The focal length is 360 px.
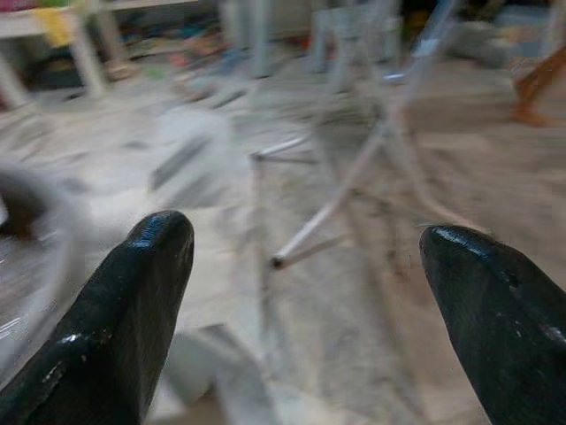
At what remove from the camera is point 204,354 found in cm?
83.1

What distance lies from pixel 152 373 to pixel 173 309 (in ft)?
0.055

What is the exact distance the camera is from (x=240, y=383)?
0.786 metres

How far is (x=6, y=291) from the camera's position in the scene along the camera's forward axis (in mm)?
263

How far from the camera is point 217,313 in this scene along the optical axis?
2.943 feet

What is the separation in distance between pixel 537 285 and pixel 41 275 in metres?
0.291

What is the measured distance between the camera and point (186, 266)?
0.098 m

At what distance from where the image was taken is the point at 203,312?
902 mm

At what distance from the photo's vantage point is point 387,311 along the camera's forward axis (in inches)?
34.73

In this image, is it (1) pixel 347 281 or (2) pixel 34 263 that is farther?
(1) pixel 347 281

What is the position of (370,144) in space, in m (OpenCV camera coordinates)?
(0.203, -0.164, 0.846)

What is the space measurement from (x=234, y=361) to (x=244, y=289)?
186mm

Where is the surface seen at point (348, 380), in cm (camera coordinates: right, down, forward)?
(14.0, 36.8, 78.8)

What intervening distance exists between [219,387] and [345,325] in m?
0.321

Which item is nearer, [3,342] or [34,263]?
[3,342]

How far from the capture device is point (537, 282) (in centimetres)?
6.5

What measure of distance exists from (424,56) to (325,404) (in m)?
0.774

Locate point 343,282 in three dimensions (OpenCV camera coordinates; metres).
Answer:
(0.152, 0.181, 0.940)

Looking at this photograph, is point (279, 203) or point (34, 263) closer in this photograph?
point (34, 263)

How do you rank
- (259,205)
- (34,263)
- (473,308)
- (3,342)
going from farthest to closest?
(259,205)
(34,263)
(3,342)
(473,308)

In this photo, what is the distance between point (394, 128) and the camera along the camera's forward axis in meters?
0.808

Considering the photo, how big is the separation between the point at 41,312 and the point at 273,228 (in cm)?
86.4

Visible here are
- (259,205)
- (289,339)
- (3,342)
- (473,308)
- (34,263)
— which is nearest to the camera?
(473,308)
